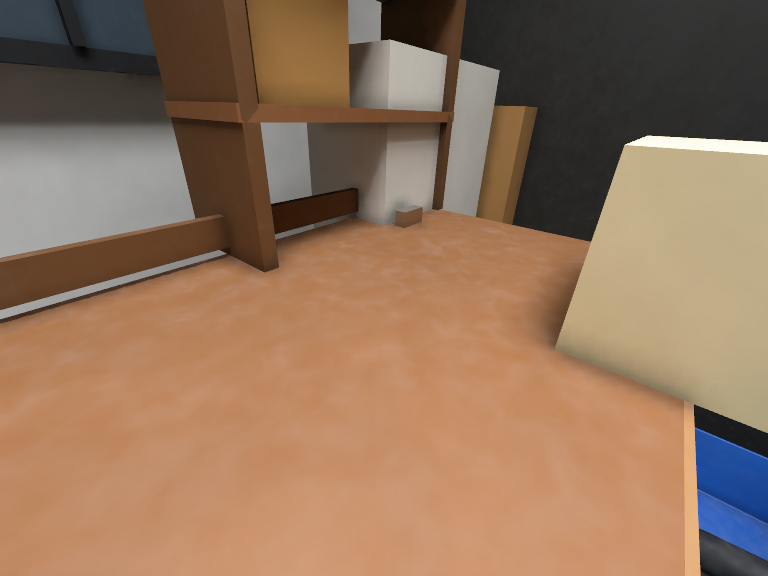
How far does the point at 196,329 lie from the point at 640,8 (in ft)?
4.534

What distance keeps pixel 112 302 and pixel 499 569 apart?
57.1cm

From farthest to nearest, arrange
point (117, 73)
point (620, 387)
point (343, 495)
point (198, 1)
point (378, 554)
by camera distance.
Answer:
point (117, 73) → point (198, 1) → point (620, 387) → point (343, 495) → point (378, 554)

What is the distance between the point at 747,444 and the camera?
1.134 meters

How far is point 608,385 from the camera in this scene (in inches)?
14.47

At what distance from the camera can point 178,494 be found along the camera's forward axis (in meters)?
0.251

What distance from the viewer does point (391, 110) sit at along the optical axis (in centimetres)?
71.3

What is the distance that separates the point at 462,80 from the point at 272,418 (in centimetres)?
98.8

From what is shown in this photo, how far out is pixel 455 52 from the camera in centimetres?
82.6

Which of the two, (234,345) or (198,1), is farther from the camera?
(198,1)

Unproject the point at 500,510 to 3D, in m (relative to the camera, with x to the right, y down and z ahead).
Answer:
(0.087, 0.166, 0.248)

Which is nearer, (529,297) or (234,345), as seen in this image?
(234,345)

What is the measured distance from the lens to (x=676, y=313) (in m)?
0.329

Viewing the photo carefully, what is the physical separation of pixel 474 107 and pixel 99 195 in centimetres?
127.7

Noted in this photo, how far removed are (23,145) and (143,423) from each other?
118.2 centimetres

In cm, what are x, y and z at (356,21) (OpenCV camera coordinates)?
(-12.6, -122.0, 151.7)

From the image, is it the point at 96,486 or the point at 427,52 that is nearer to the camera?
the point at 96,486

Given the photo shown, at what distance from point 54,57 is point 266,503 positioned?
49.42 inches

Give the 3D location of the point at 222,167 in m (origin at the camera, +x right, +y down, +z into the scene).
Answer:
(-0.271, -0.203, 0.557)

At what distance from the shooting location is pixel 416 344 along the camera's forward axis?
1.384 feet

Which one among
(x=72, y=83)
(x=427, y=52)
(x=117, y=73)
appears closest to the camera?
(x=427, y=52)

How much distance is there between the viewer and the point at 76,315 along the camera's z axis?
455 millimetres

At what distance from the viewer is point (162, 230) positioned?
0.541m
